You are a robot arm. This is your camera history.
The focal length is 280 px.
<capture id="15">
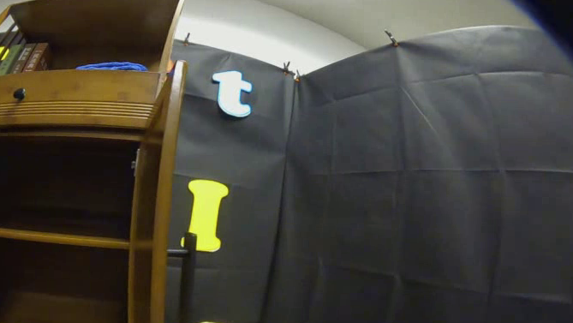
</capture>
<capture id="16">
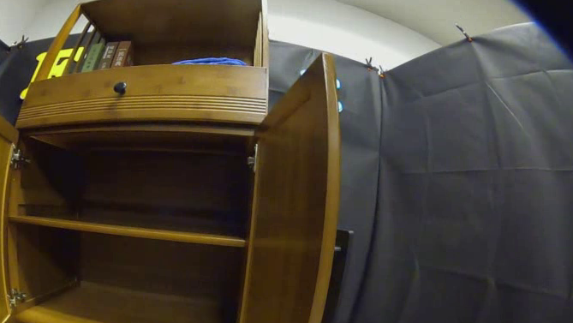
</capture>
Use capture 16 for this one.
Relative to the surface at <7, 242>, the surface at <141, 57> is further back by 20.8 in.
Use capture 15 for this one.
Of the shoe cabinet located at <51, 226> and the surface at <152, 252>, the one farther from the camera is the shoe cabinet located at <51, 226>.
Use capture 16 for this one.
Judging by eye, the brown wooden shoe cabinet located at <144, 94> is 18.7 in from the camera.
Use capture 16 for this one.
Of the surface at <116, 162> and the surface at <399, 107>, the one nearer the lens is the surface at <116, 162>.
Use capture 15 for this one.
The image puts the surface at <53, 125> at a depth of 14.6 in.
